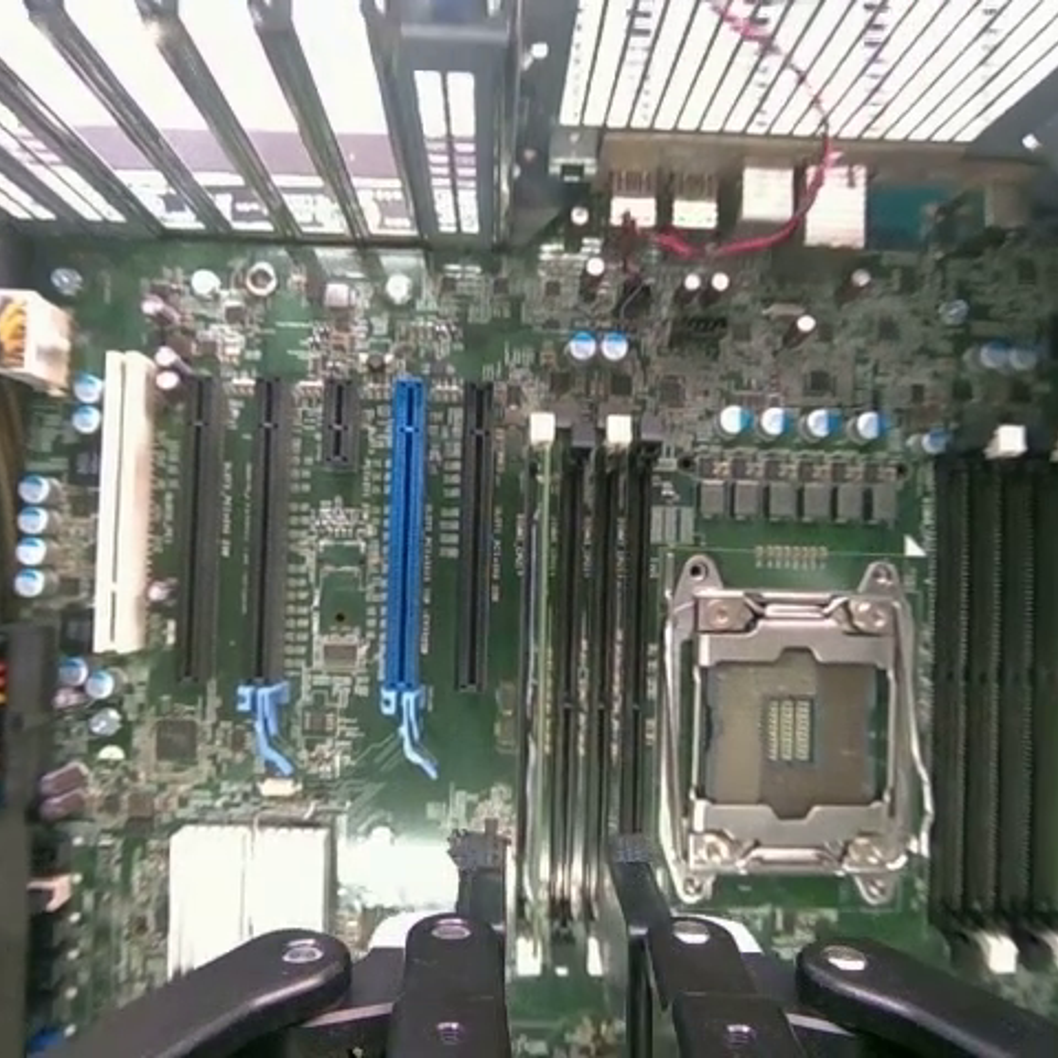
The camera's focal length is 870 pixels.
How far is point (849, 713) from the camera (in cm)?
26.4
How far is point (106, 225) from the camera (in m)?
0.258
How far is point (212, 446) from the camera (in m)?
0.258
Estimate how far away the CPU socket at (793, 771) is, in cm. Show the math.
True size ≈ 8.5 cm
Edges: (792, 873), (795, 590)
Size in pixels = √((795 - 792)² + (873 - 590)²) = 283 px
Depth = focal length · true size / size in pixels = 870 · 8.5 / 283 = 26.1 cm
